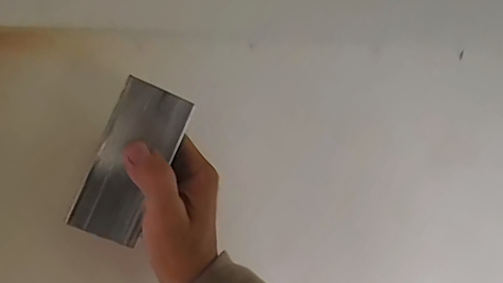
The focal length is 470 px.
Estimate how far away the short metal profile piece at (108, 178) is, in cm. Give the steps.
Opposite edges: (161, 88), (98, 236)
Physical size ≈ 11.3 cm
Apparent size = √((161 - 98)² + (236 - 88)²) = 161 px
Depth = focal length · physical size / apparent size = 470 · 11.3 / 161 = 33.0 cm
